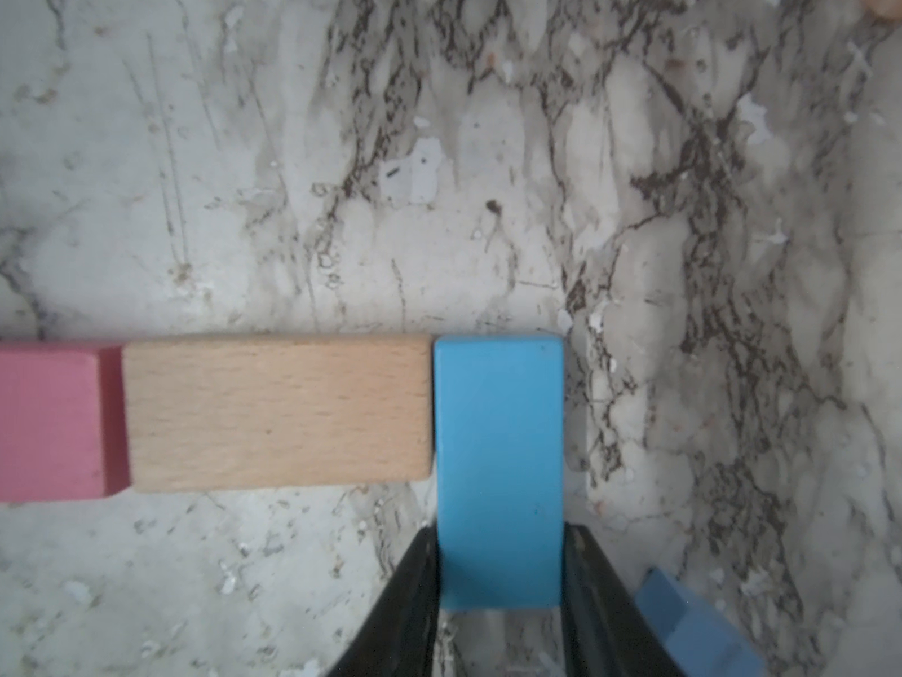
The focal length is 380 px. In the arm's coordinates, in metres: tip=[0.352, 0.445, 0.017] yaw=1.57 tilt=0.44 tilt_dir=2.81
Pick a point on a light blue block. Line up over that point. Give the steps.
Light blue block: pixel (500, 462)
Spot straight below the gripper: (495, 552)
Offset right in the image ~ -0.001 m
Offset up in the image ~ 0.025 m
Image right, in the arm's axes = (cos(yaw), sin(yaw)) = (cos(1.57), sin(1.57)) = (0.001, 1.000)
Image up, in the arm's axes = (-sin(yaw), cos(yaw)) = (-1.000, 0.001)
Move = offset right * image right + offset up * image up = -0.001 * (0.001, 1.000) + 0.025 * (-1.000, 0.001) = (-0.025, -0.001) m
Target = tip + move = (0.352, 0.445) + (-0.025, -0.001) = (0.327, 0.444) m
Length of the move = sqrt((-0.025)**2 + (-0.001)**2) = 0.025 m
Lined up before the move (within 0.02 m)? 0.025 >= 0.02, so no
